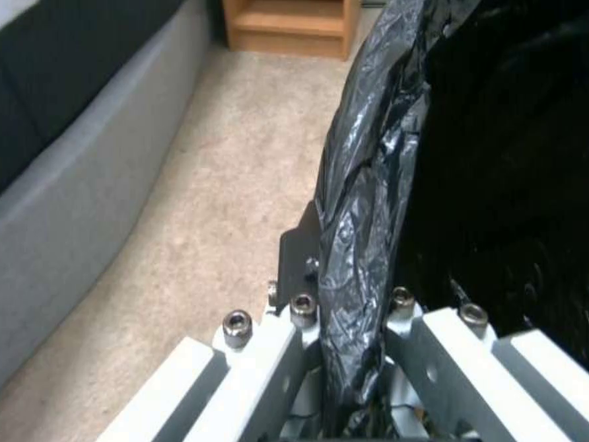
Which would the camera see as farther away: the spot at (31, 109) or the spot at (280, 133)? Answer: the spot at (280, 133)
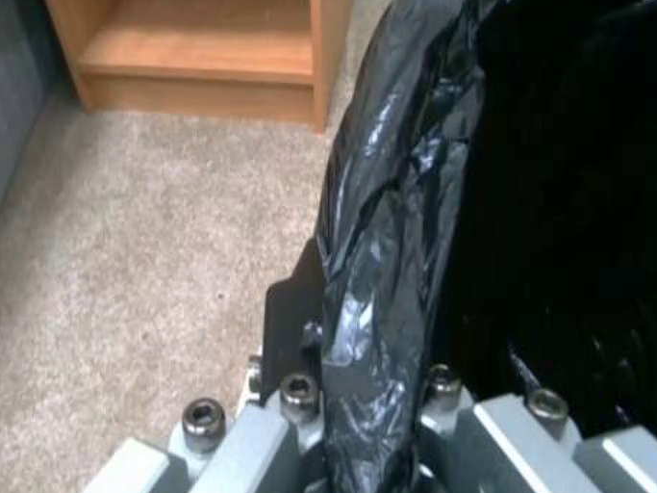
Which would the camera see as farther away: the spot at (26, 422) or the spot at (196, 60)? Answer: the spot at (196, 60)
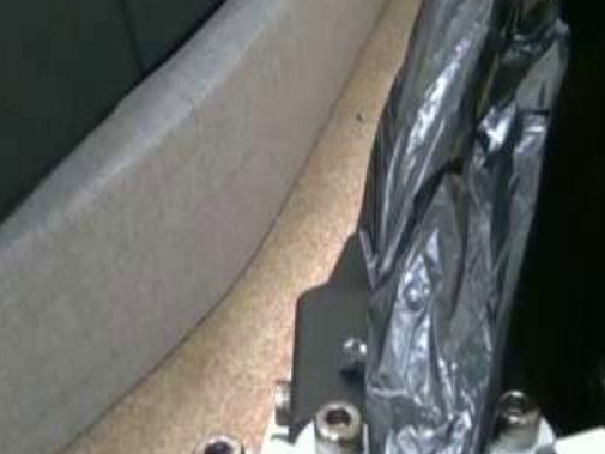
Which would the camera see as farther away: the spot at (151, 52) or the spot at (417, 363)? Answer: the spot at (151, 52)
